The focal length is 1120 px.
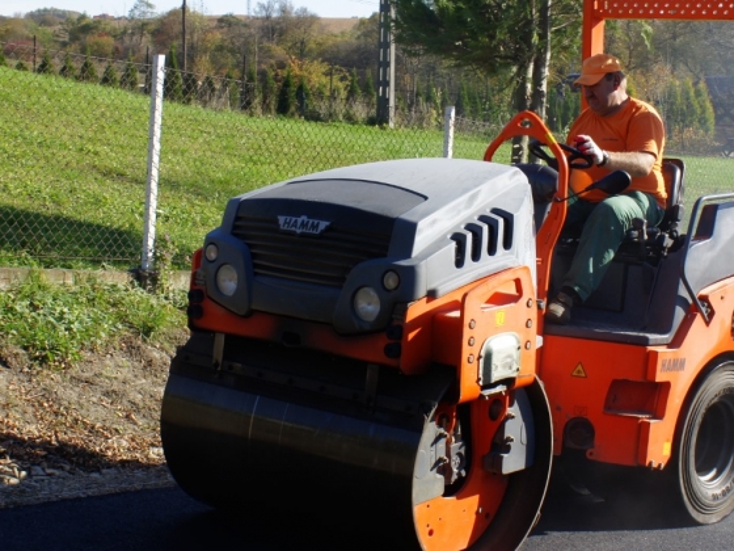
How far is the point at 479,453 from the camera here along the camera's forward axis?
13.9 feet

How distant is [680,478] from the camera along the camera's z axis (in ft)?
16.8

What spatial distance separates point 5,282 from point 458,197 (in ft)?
12.3

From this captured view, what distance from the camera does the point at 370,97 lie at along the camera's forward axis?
21.3m

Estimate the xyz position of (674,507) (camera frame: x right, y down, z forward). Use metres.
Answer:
(1.45, 1.09, 5.23)

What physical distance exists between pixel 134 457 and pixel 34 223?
300cm

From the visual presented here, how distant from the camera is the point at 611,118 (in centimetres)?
555

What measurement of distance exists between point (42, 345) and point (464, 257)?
126 inches

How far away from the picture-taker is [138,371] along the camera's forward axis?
21.9 ft

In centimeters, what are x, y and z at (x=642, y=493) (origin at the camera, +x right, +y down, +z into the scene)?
(134, 106, 537)

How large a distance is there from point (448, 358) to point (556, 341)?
1.08m

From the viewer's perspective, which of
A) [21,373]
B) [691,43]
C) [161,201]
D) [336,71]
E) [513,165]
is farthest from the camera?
[336,71]

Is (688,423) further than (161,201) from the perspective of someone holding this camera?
No

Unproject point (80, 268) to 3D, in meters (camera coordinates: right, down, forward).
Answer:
(-1.89, -0.05, 7.44)

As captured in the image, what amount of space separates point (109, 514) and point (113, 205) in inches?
185

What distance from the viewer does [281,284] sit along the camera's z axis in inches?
162

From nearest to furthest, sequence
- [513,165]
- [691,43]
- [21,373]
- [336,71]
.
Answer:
1. [513,165]
2. [21,373]
3. [691,43]
4. [336,71]

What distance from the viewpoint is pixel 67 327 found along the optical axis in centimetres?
664

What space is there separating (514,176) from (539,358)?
0.87 metres

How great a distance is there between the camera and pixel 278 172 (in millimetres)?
11682

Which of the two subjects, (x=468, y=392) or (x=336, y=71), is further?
(x=336, y=71)

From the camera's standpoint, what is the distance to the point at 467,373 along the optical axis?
3.85 metres

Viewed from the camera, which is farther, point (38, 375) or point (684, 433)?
point (38, 375)
